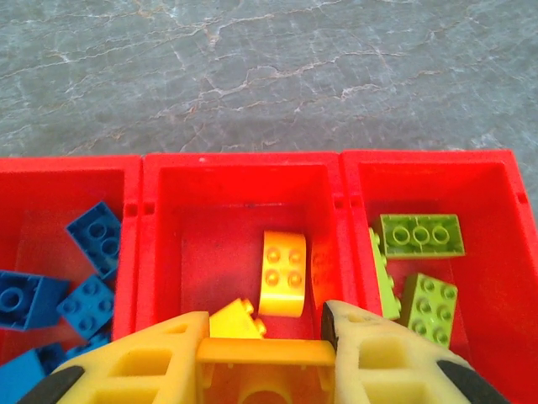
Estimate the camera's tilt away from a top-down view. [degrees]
18°
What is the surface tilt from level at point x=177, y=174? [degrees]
85°
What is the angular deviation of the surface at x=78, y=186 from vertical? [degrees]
2°
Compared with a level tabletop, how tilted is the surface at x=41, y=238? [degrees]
3°
